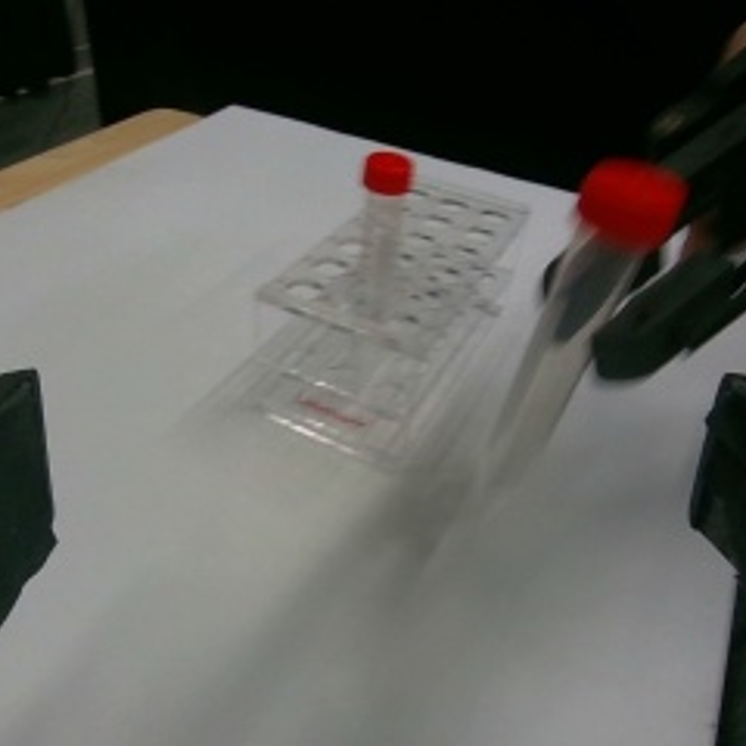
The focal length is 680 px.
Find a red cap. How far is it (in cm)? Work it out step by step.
Position in the image: (635, 194)
Opposite edges: (583, 188), (675, 219)
Size in the image = sqrt((675 - 583)^2 + (219 - 188)^2) = 97 px
Actual size ≈ 2.0 cm
Depth = focal length * actual size / size in the image = 680 * 2.0 / 97 = 14.0 cm
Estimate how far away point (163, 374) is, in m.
0.362
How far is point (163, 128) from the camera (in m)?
0.676
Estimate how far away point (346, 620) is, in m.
0.257
